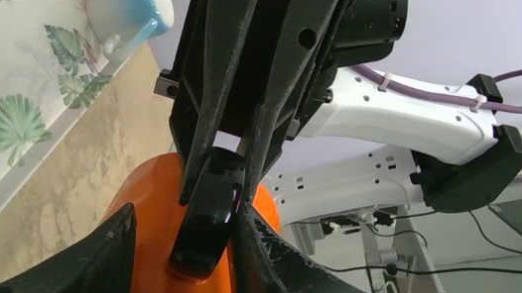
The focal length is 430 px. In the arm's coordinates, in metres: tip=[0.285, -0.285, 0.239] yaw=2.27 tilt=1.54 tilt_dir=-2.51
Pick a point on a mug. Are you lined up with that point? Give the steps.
Mug: at (127, 2)
Where the gripper would land if it went straight down: (189, 211)
Offset right in the image: about 0.123 m (as if seen from straight overhead; perspective puts the point's pixel left of the landing spot)
Offset up in the image: about 0.387 m
Image right, in the arm's axes = (cos(yaw), sin(yaw)) = (cos(2.27), sin(2.27)) = (-0.644, 0.765)
Image up, in the arm's axes = (-sin(yaw), cos(yaw)) = (-0.765, -0.644)
Move = offset right * image right + offset up * image up = 0.123 * (-0.644, 0.765) + 0.387 * (-0.765, -0.644) = (-0.375, -0.155) m
New position = tip + move = (0.285, -0.285) + (-0.375, -0.155) = (-0.090, -0.440) m
Distance to move = sqrt((-0.375)^2 + (-0.155)^2) = 0.406 m
Lined up (within 0.02 m)? 0.406 >= 0.02, so no
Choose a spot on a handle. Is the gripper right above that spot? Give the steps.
Handle: at (122, 50)
Where the gripper would land if it went straight down: (189, 211)
Offset right in the image: about 0.157 m (as if seen from straight overhead; perspective puts the point's pixel left of the landing spot)
Offset up in the image: about 0.344 m
Image right, in the arm's axes = (cos(yaw), sin(yaw)) = (cos(2.27), sin(2.27)) = (-0.644, 0.765)
Image up, in the arm's axes = (-sin(yaw), cos(yaw)) = (-0.765, -0.644)
Move = offset right * image right + offset up * image up = 0.157 * (-0.644, 0.765) + 0.344 * (-0.765, -0.644) = (-0.364, -0.101) m
New position = tip + move = (0.285, -0.285) + (-0.364, -0.101) = (-0.079, -0.386) m
Distance to move = sqrt((-0.364)^2 + (-0.101)^2) = 0.378 m
Lined up (within 0.02 m)? 0.378 >= 0.02, so no
